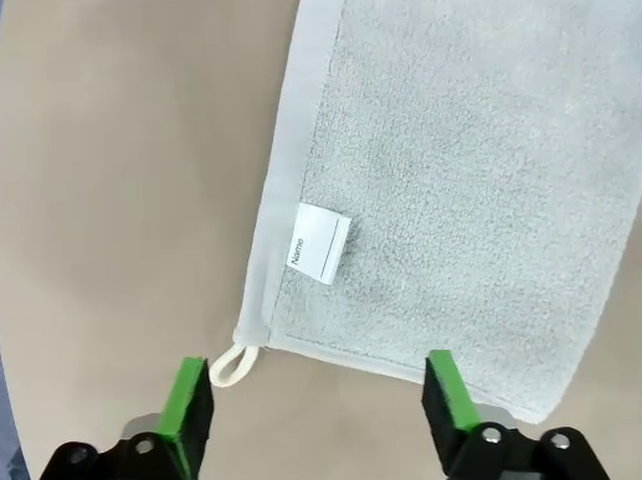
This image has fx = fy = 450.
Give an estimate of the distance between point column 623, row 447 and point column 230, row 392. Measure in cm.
25.4
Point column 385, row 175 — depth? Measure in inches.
7.7
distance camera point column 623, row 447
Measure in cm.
22.4
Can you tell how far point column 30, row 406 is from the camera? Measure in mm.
268
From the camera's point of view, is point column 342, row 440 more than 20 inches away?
No
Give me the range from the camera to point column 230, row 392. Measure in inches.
9.4
